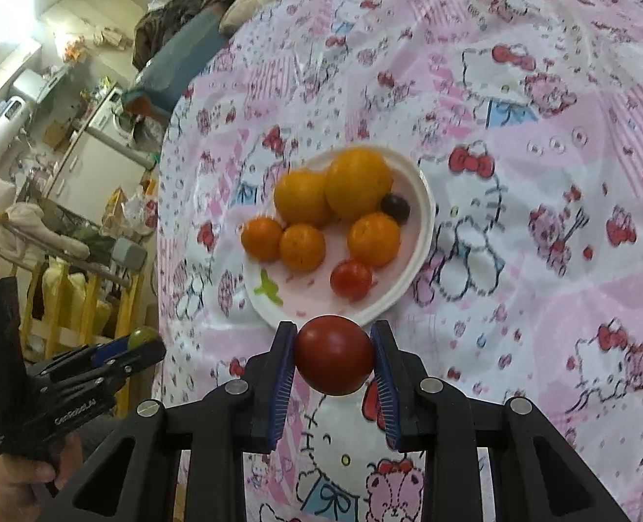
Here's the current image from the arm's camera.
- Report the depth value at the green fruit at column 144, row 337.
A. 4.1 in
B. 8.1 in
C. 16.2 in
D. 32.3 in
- B
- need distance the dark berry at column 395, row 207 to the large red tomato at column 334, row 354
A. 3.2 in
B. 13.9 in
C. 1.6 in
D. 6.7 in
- D
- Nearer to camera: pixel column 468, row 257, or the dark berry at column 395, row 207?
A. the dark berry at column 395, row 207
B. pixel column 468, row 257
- B
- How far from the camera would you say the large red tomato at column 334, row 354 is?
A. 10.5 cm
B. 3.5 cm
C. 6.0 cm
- A
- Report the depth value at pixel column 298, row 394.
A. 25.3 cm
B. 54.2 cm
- A
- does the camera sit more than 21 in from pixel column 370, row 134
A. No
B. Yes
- A
